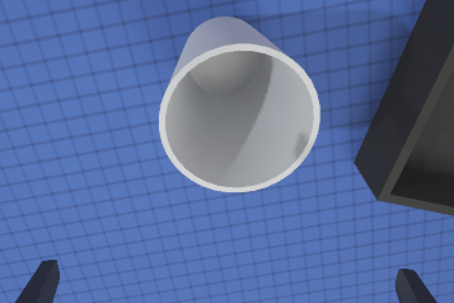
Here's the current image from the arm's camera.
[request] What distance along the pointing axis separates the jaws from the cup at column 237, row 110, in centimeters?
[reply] 18.2 centimetres
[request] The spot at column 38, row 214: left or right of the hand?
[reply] Left
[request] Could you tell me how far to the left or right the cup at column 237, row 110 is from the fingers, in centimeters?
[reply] 0.9 centimetres right
